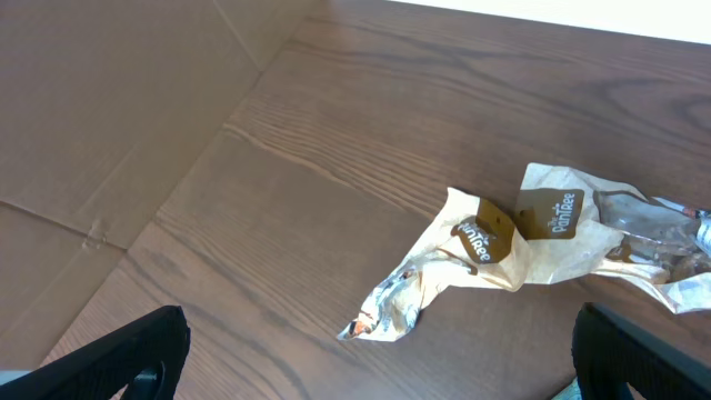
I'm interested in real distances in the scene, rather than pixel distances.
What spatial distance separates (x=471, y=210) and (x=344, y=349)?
0.701 feet

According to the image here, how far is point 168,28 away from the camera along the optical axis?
1.663ft

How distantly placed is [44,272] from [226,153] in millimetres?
296

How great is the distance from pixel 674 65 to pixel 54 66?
0.745 metres

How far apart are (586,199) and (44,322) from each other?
72.3cm

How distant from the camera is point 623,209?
37.3 centimetres

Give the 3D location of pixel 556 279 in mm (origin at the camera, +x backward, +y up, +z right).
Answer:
(-348, -77, 192)

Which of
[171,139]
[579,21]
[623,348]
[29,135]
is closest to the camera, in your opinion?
[623,348]

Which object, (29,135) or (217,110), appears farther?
(217,110)

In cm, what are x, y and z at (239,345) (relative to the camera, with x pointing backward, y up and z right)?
(-44.7, -18.0, -14.8)

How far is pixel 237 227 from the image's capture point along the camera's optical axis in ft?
1.731

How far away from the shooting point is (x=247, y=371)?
430mm

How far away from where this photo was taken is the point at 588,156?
42.1cm

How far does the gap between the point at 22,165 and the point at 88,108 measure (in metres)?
0.099

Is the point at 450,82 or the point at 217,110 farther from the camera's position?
the point at 217,110

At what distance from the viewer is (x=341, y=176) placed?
1.677 ft

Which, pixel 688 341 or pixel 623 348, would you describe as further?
pixel 688 341

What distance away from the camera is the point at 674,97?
42.0 cm

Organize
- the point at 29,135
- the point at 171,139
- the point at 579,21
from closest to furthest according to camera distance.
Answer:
the point at 29,135
the point at 579,21
the point at 171,139

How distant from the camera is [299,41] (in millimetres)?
669

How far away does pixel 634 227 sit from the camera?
0.356 meters

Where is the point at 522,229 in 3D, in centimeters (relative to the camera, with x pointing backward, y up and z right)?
(-38.2, -3.1, 17.5)

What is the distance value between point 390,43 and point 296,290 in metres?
0.419
